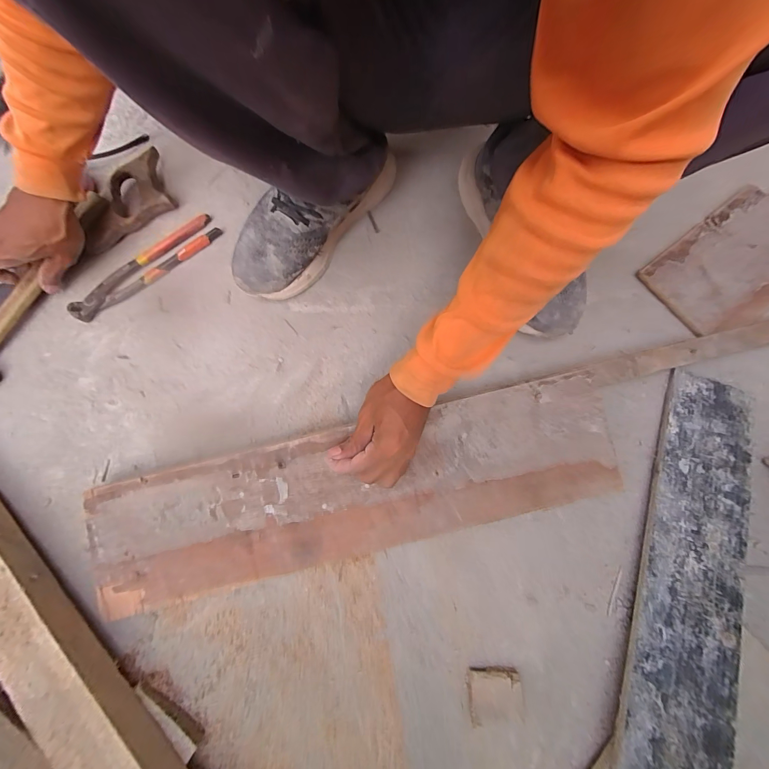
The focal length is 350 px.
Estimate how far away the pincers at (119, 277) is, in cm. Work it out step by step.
Opposite edges: (69, 313), (212, 218)
Actual size ≈ 23.4 cm
Size in pixels = √((212 − 69)² + (313 − 218)²) = 172 px
Distance from the camera = focal length × actual size / size in pixels = 350 × 23.4 / 172 = 47.6 cm
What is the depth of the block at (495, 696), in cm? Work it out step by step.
Opposite edges: (495, 666), (495, 722)
Actual size ≈ 5.7 cm
Size in pixels = 722 − 666 = 56 px
Distance from the camera = focal length × actual size / size in pixels = 350 × 5.7 / 56 = 35.6 cm
